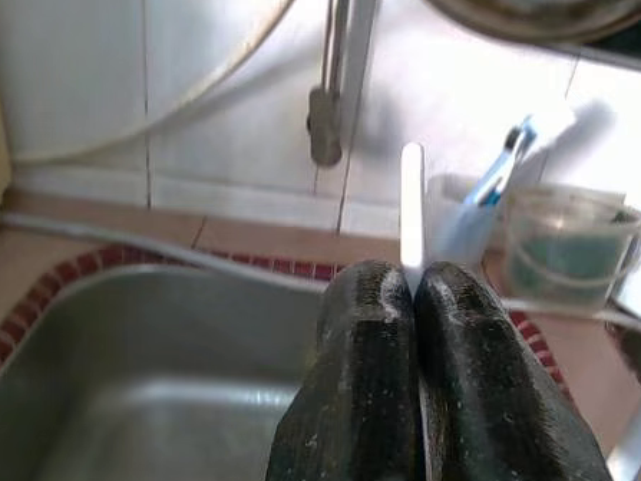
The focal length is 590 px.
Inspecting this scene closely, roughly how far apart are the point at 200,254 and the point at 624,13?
40.2 centimetres

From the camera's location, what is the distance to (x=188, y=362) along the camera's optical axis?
0.566 metres

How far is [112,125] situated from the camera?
54.6cm

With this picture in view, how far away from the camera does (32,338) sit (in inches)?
17.22

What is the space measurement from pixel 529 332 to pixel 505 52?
0.817 feet

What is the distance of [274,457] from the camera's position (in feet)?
0.208

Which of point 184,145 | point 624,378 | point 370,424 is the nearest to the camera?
point 370,424

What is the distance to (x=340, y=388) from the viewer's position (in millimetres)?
64

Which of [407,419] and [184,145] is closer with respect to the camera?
[407,419]

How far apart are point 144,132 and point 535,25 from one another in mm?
358

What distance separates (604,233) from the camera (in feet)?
1.527

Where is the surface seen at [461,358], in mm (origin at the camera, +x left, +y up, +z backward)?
(-17, -14, -68)

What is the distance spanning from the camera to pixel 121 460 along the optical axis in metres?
0.519

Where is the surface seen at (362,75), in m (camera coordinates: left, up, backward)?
(-0.038, 0.148, -0.516)

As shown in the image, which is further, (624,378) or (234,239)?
(234,239)

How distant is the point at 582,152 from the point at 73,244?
0.482m

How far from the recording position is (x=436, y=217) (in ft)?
1.720

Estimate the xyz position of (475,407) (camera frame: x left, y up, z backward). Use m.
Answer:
(-0.017, -0.018, -0.061)

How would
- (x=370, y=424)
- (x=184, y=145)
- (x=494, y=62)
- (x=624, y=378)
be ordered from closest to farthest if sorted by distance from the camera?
(x=370, y=424), (x=624, y=378), (x=494, y=62), (x=184, y=145)

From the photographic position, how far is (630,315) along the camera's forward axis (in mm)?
530

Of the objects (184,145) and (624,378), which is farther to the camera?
(184,145)

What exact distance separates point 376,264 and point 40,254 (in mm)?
472

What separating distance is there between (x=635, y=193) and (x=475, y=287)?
505mm
